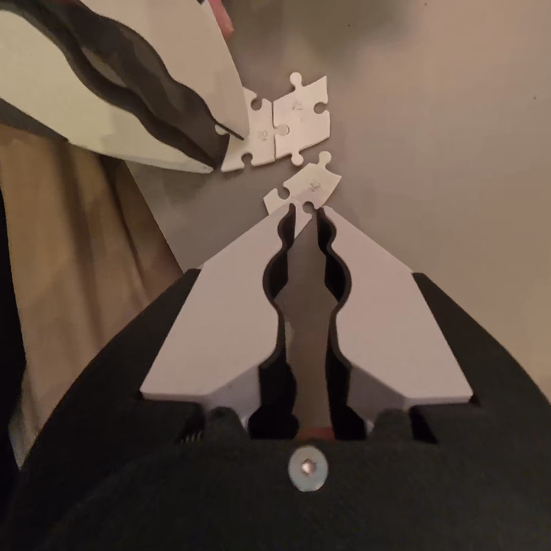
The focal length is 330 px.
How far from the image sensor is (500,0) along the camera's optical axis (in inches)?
4.90

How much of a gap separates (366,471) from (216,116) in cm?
12.6

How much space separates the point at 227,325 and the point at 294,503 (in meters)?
0.040

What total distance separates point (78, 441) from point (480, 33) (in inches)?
7.67

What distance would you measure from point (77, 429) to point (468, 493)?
6.4 cm

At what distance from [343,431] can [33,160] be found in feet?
0.682

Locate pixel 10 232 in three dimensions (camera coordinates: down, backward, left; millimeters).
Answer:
(-24, -182, 133)

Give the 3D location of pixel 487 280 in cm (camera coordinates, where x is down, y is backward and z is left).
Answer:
(0.1, -13.9, -9.5)

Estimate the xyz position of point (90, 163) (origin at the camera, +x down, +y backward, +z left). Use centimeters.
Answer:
(-6.8, -20.0, 10.7)

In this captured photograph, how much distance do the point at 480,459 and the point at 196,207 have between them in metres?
0.146

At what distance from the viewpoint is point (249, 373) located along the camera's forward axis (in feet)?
0.233

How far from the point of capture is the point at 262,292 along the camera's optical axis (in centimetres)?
8.9

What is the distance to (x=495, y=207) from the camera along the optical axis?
135 millimetres

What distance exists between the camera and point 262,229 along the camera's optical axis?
11.4cm

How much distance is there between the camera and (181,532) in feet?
0.159

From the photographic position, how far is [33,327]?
0.606ft

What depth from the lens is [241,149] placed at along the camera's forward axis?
0.154 m

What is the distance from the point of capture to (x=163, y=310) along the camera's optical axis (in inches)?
3.38
